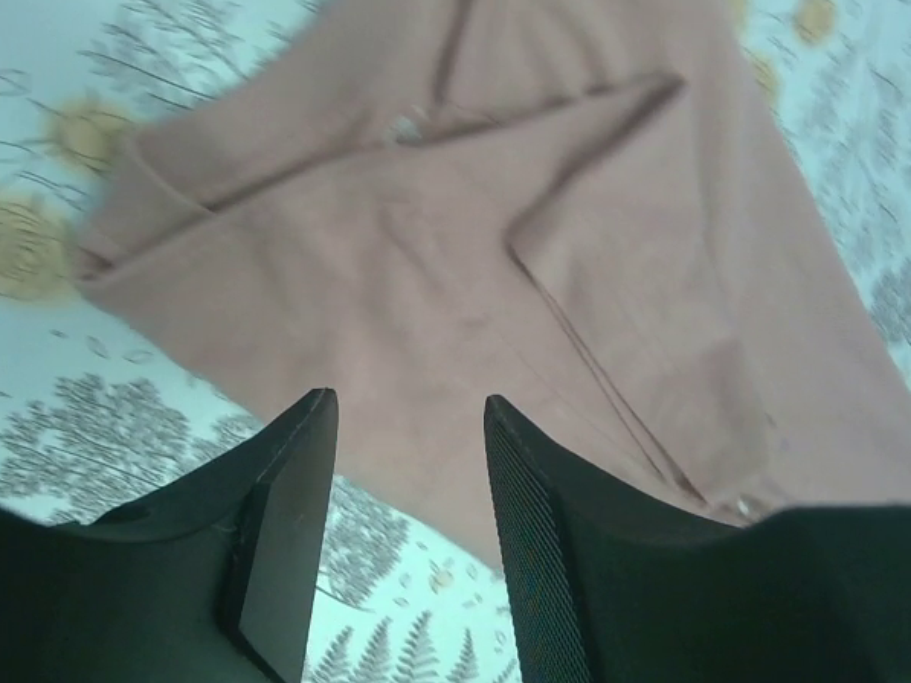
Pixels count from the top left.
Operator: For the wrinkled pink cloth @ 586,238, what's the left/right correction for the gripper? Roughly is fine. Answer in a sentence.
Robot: The sideways correction needed to align the end effector with the wrinkled pink cloth @ 586,238 is 7 cm to the right.
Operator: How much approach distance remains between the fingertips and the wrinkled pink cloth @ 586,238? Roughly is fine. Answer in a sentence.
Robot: The approach-axis offset between the TCP and the wrinkled pink cloth @ 586,238 is 9 cm.
